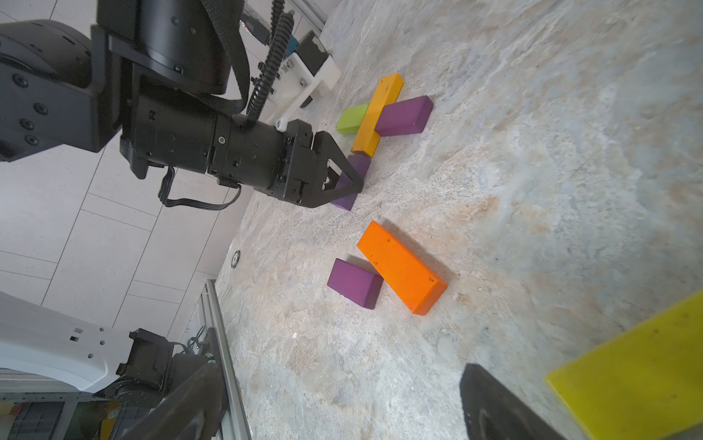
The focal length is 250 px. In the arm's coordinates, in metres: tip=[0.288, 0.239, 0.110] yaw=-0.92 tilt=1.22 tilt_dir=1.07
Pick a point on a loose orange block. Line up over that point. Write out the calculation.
Loose orange block: at (401, 266)
Spot straight below the gripper: (462, 386)
Offset right in the picture ≈ -0.021 m
Offset up in the picture ≈ 0.078 m
Picture right, in the arm's axes = (cos(yaw), sin(yaw)) = (cos(-0.92), sin(-0.92)) = (0.606, -0.796)
Picture up, in the arm's axes = (-sin(yaw), cos(yaw)) = (0.796, 0.606)
Move = offset right × picture right + offset up × picture up = -0.021 × (0.606, -0.796) + 0.078 × (0.796, 0.606) = (0.049, 0.064) m
Target = tip + move = (0.288, 0.239) + (0.049, 0.064) = (0.337, 0.303) m
Distance to move = √(0.049² + 0.064²) = 0.081 m
Already lined up (within 0.02 m)? 0.081 ≥ 0.02, so no
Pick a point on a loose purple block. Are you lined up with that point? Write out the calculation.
Loose purple block: at (356, 283)
Spot straight below the gripper: (462, 386)
Offset right in the picture ≈ -0.073 m
Offset up in the picture ≈ 0.079 m
Picture right, in the arm's axes = (cos(yaw), sin(yaw)) = (cos(-0.92), sin(-0.92)) = (0.606, -0.796)
Picture up, in the arm's axes = (-sin(yaw), cos(yaw)) = (0.796, 0.606)
Move = offset right × picture right + offset up × picture up = -0.073 × (0.606, -0.796) + 0.079 × (0.796, 0.606) = (0.019, 0.106) m
Target = tip + move = (0.288, 0.239) + (0.019, 0.106) = (0.307, 0.345) m
Distance to move = √(0.019² + 0.106²) = 0.108 m
Lined up (within 0.02 m)? 0.108 ≥ 0.02, so no
